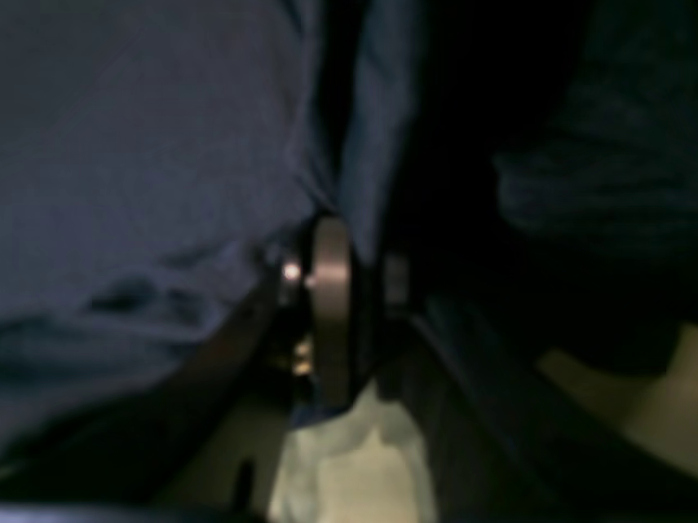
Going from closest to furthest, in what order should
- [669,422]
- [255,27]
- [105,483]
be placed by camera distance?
[105,483]
[669,422]
[255,27]

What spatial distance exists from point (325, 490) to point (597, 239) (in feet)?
0.359

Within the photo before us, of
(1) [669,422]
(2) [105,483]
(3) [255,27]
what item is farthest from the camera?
(3) [255,27]

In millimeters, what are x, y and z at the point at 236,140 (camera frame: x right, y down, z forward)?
(-40, -42, 159)

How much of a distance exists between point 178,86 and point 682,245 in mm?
170

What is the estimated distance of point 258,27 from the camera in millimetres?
158

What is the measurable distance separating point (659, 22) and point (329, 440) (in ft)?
0.480

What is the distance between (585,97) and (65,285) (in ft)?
0.642

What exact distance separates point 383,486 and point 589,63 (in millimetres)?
131

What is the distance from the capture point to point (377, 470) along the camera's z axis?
13.6cm

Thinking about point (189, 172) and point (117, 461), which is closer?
point (117, 461)

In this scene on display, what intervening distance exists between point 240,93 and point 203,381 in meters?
0.123

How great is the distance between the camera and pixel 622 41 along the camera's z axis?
4.32 inches

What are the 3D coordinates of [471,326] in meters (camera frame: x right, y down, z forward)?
(0.021, 0.011, 0.076)

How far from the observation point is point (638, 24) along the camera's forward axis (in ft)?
0.360

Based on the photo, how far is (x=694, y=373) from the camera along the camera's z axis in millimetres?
109

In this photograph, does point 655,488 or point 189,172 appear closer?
point 655,488

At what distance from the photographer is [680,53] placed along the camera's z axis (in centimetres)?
10.7

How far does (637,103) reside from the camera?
0.108 meters

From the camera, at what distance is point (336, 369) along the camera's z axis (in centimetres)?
9.8

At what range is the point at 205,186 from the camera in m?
0.163

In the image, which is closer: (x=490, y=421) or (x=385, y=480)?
(x=490, y=421)

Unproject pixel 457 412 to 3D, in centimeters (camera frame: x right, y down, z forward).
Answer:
(1.7, 2.3, 6.8)
